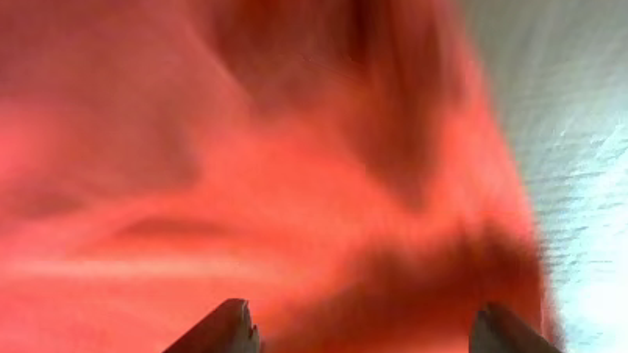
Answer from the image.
The distance between the lens and the spot at 360,74 is ten centimetres.
A string stretched from the spot at 72,66 to the spot at 360,74 would measure six centimetres.
The spot at 428,194 lies at roughly twelve centimetres from the camera.
Seen from the camera, the spot at 191,72 lies at a depth of eleven centimetres.
Straight-line distance, the spot at 371,161 to the spot at 191,72: four centimetres.
